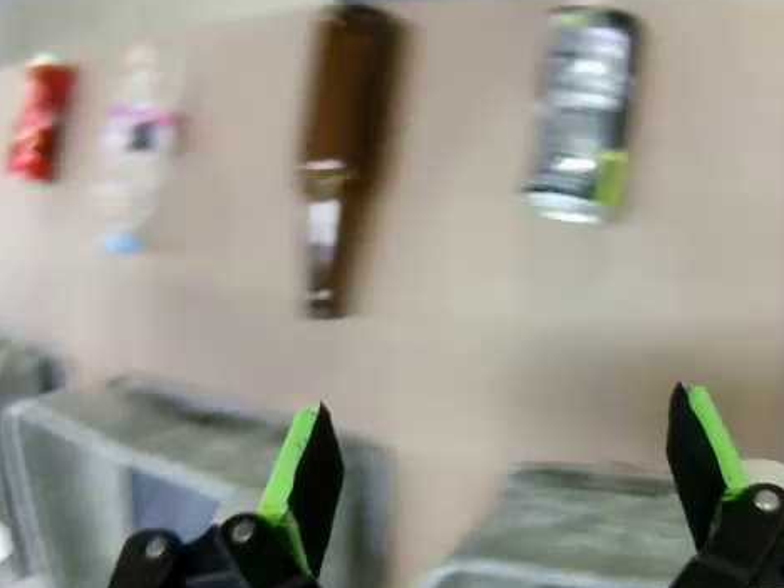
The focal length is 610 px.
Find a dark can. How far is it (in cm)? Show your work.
Pixel: (582, 113)
Opposite edges: (536, 107), (632, 119)
Apparent size = sqrt((632 - 536)^2 + (119 - 107)^2) = 97 px
Physical size ≈ 5.1 cm
Depth = focal length * physical size / apparent size = 610 * 5.1 / 97 = 32.1 cm
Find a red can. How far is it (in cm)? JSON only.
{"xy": [39, 118], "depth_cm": 48.5}
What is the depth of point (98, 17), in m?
1.64
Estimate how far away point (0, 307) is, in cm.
55.4
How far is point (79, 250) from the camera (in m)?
0.50
